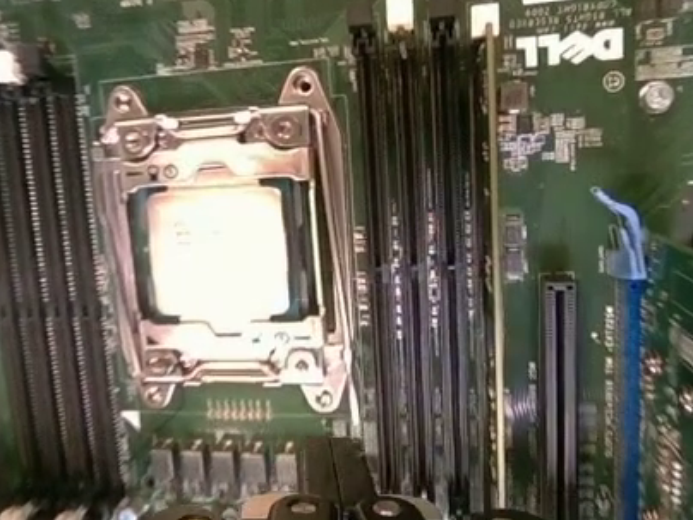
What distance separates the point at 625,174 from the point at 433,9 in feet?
0.225

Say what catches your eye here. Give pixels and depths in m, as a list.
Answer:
- cpu (222, 254): 0.202 m
- metal retention bracket (218, 136): 0.192 m

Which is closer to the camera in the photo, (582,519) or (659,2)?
(659,2)

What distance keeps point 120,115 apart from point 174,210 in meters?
0.034

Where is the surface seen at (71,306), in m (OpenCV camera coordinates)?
(-0.092, 0.016, 0.219)

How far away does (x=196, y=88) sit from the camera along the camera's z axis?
196mm

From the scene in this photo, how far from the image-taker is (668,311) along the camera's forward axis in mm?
163

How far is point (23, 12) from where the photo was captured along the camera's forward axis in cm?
19.8

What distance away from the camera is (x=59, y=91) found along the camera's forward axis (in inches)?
7.63

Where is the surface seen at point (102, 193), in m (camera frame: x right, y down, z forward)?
(-0.076, -0.021, 0.204)

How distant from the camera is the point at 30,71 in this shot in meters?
0.184

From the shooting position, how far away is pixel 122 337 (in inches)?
8.64

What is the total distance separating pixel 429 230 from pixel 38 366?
140 mm

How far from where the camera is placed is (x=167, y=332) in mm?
212

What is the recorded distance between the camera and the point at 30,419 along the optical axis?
0.230 meters

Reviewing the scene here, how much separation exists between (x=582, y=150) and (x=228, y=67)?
0.331 ft

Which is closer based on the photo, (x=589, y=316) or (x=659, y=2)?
(x=659, y=2)

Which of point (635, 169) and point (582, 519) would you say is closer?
point (635, 169)
